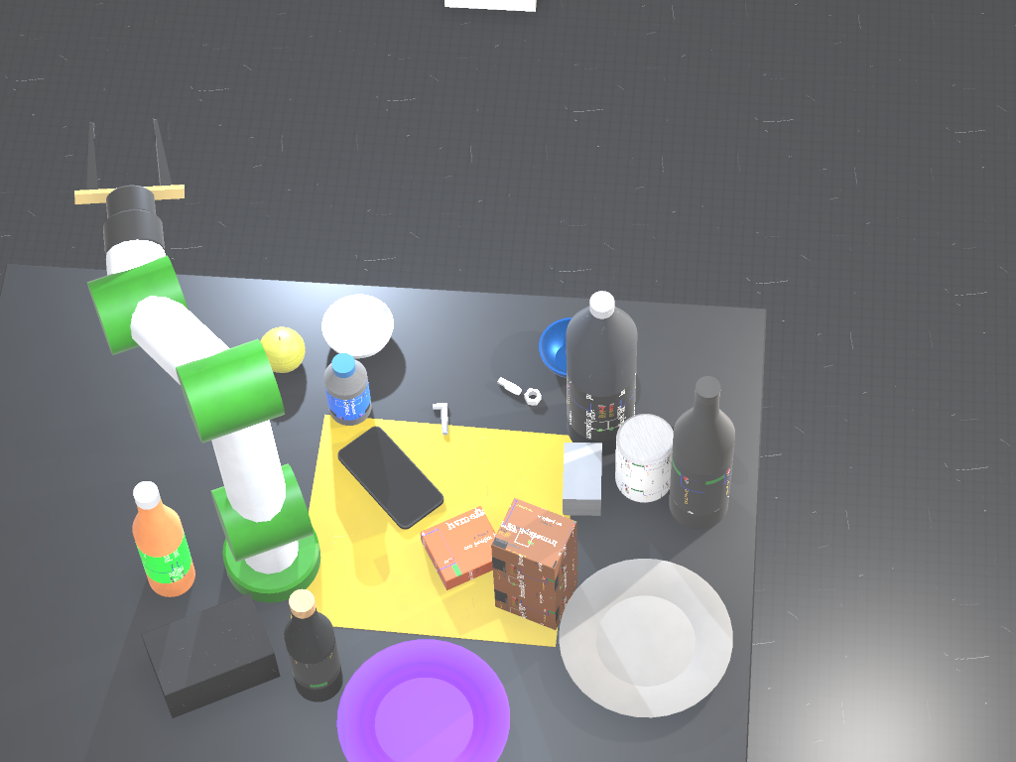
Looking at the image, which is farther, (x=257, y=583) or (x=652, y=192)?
(x=652, y=192)

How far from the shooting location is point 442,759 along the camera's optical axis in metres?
3.225

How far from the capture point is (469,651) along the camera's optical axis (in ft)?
10.763

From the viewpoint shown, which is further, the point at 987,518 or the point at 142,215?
the point at 987,518

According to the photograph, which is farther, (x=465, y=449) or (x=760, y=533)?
(x=760, y=533)

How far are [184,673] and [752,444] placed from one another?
0.794 meters

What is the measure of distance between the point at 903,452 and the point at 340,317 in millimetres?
1036

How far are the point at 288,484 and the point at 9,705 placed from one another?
451 millimetres

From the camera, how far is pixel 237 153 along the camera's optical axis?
4421 mm

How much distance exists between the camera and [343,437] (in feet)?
11.337

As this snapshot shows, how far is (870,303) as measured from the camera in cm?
424.5

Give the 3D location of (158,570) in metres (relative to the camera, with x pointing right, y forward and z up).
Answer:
(-0.434, 3.280, -0.235)

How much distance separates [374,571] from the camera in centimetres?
335.8

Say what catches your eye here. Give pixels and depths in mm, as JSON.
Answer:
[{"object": "hex key", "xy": [444, 416], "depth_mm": 3459}]

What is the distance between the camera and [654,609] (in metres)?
3.318

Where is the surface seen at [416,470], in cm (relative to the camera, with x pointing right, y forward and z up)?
(-11.9, 341.9, -11.6)

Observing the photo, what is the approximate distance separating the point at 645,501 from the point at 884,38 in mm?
1418

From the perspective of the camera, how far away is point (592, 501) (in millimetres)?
3355
